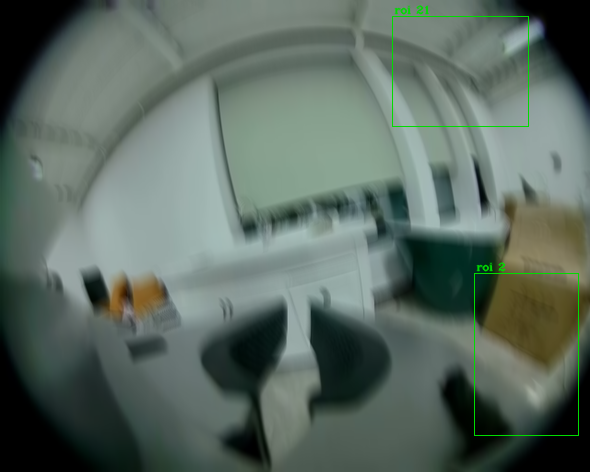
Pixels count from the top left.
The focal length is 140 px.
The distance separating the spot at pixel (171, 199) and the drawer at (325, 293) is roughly 142.3 centimetres.
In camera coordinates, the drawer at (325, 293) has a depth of 54.0 centimetres.
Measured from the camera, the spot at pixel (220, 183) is 99.2 centimetres away.
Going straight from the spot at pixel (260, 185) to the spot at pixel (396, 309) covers 152.6 centimetres.
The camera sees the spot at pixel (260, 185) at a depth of 113.4 centimetres.
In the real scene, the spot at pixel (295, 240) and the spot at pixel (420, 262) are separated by 78.6 centimetres, point to point.
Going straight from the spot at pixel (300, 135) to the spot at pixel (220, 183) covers 79.2 centimetres.
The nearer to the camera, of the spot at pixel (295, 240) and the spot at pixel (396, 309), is the spot at pixel (295, 240).
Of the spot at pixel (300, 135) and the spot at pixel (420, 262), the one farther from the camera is the spot at pixel (300, 135).
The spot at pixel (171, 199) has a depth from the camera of 97.6 centimetres.
